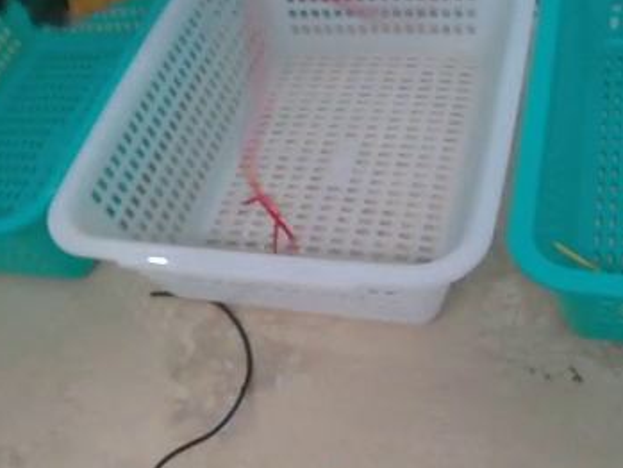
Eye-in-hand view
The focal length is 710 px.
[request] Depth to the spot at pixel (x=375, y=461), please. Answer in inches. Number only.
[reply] 15.7
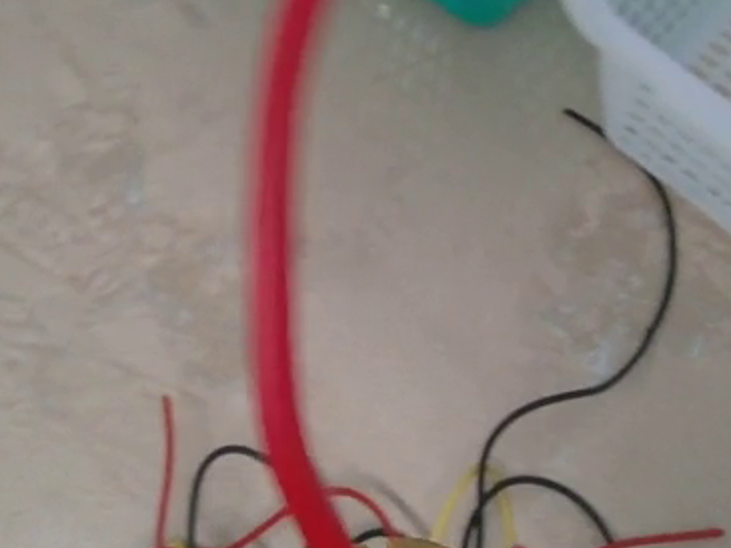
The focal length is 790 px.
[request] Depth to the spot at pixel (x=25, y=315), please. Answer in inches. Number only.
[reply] 13.6
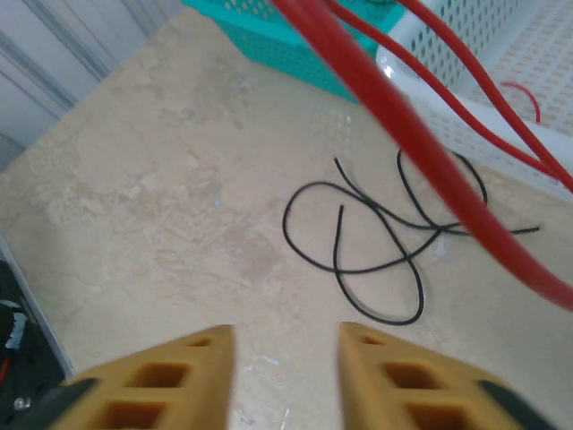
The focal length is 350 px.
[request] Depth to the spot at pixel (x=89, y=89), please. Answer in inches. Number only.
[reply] 23.8
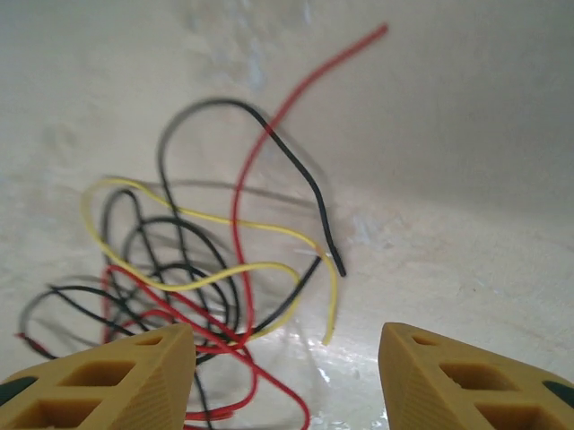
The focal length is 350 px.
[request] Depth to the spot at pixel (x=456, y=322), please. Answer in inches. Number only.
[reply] 7.0
